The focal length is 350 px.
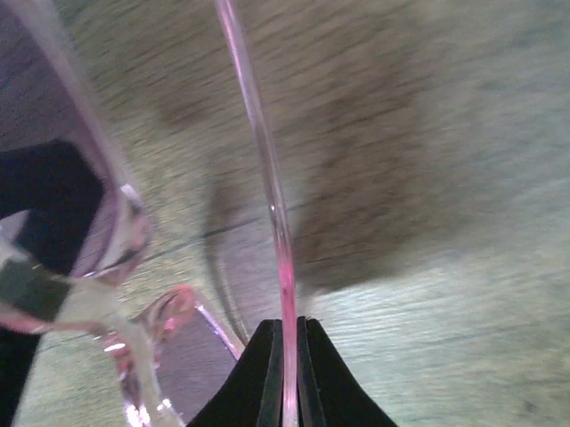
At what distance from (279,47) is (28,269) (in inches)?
2.71

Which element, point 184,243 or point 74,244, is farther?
point 184,243

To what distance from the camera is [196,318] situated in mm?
123

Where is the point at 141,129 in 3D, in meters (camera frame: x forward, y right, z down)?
(0.093, -0.038, -0.023)

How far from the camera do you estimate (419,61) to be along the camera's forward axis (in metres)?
0.072

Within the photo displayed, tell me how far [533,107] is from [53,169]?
0.326 feet

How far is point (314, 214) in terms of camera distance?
9.4cm

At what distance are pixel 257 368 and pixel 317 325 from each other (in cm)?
2.5

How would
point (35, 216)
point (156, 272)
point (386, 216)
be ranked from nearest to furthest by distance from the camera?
point (35, 216) → point (386, 216) → point (156, 272)

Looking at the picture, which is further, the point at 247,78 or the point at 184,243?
the point at 184,243

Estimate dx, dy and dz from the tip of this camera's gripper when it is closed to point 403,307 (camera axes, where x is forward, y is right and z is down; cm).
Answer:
(0.7, 3.4, -0.7)

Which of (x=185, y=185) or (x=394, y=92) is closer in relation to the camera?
(x=394, y=92)

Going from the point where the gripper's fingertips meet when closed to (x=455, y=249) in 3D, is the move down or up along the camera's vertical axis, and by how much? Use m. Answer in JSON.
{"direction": "up", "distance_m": 0.025}

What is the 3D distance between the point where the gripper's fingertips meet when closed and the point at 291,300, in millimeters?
16

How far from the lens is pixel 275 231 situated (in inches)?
3.91

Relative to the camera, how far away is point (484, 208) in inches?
3.29

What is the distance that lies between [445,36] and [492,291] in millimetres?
67

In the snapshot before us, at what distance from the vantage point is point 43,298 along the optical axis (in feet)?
0.230

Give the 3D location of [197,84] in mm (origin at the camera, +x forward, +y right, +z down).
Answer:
(84, -21, -31)

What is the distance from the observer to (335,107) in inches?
3.14

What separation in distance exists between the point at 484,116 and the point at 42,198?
0.093 metres

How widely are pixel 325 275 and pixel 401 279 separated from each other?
21 millimetres

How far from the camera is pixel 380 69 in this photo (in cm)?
7.4

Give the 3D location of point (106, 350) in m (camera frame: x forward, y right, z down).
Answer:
(0.143, -0.074, 0.057)

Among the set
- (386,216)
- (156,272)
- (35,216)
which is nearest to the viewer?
(35,216)

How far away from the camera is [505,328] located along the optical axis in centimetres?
9.8

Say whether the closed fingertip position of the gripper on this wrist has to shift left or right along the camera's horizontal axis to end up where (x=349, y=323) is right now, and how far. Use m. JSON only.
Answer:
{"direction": "right", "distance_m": 0.019}
